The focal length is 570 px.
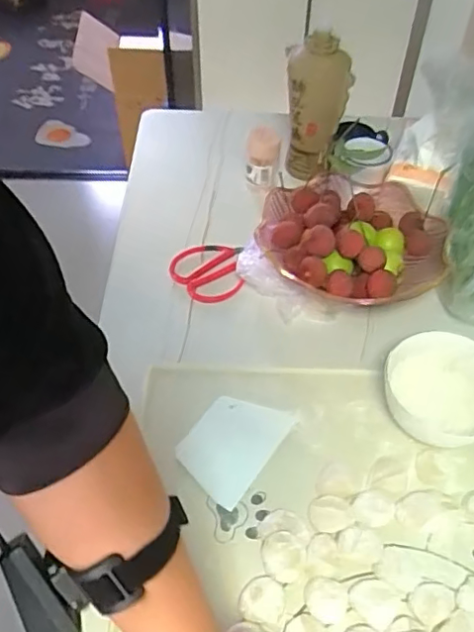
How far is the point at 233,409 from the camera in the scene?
0.624 meters

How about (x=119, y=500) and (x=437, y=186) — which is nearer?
(x=119, y=500)

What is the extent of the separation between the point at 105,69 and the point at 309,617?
66.82 inches

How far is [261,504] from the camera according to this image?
0.554 meters

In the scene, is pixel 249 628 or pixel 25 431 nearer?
pixel 25 431

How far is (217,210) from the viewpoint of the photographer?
108.2 centimetres

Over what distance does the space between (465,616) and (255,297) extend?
1.385 feet

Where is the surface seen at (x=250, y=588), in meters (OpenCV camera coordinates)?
(0.012, 0.244, 0.493)

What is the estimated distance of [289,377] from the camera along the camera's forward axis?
0.653 metres

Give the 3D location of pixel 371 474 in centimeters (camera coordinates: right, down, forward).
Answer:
(13.8, 16.1, 56.8)

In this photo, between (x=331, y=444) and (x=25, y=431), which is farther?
(x=331, y=444)

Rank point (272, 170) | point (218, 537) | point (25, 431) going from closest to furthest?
1. point (25, 431)
2. point (218, 537)
3. point (272, 170)

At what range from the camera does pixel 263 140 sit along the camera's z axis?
2.639ft

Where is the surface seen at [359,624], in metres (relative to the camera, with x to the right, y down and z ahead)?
(0.107, 0.269, 0.474)

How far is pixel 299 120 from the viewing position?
829 millimetres

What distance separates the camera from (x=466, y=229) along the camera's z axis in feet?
2.454

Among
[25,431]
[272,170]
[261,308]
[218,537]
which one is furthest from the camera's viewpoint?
[272,170]

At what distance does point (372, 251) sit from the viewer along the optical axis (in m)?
0.688

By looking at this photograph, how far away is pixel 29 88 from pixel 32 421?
2.385m

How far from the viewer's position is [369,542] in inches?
20.48

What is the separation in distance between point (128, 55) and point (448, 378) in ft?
4.739

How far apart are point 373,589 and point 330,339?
0.316 meters

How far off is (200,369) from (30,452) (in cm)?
35.0
